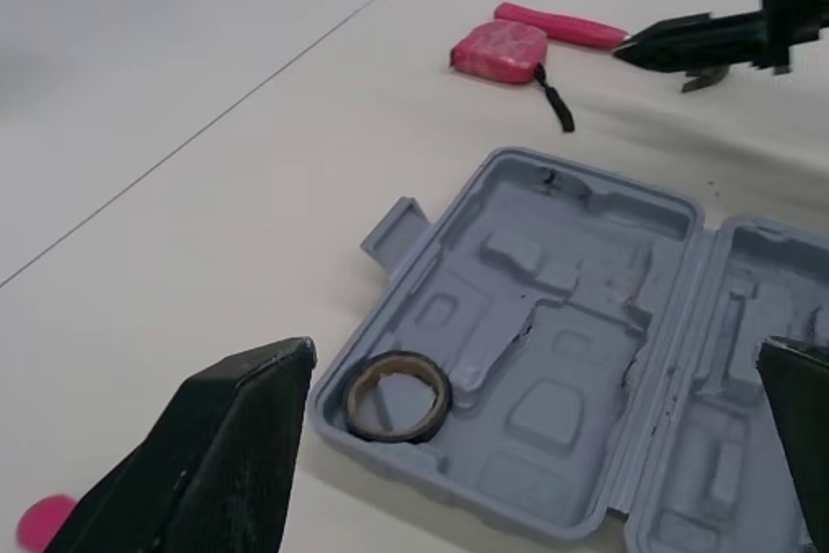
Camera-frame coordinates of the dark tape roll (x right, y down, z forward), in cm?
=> (-3.0, 2.7, 27.0)
